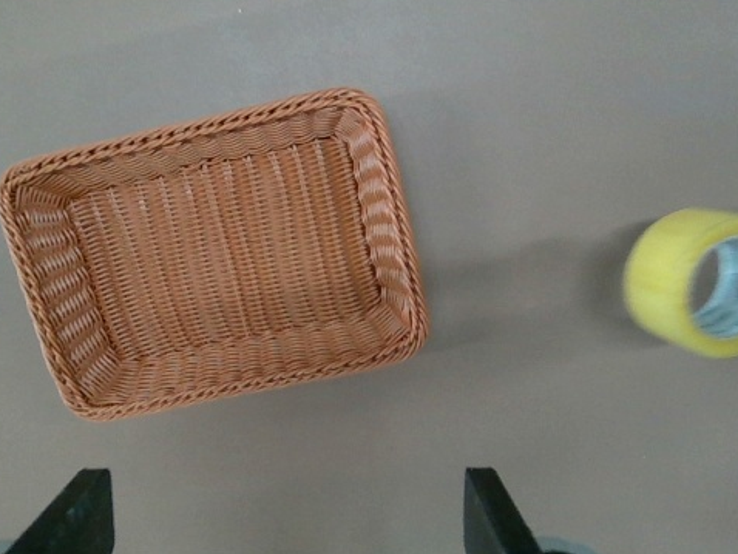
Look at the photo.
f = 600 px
The brown basket near (x=212, y=250) appears at a camera distance of 0.57 m.
Relative to the camera, the tape near (x=709, y=283) sits at a depth of 0.61 m.
Pixel (x=73, y=260) sits 0.56 m from the camera.
Between pixel (x=153, y=522) and pixel (x=96, y=548), the one closer to the camera is pixel (x=96, y=548).
The range from the camera to pixel (x=710, y=45) is 0.56 m.
The depth at pixel (x=118, y=553) is 0.63 m.
From the brown basket near (x=212, y=250) to the tape near (x=709, y=283) it is 0.49 m.
The distance separating pixel (x=153, y=522) and pixel (x=73, y=260) is roughly 0.29 m.
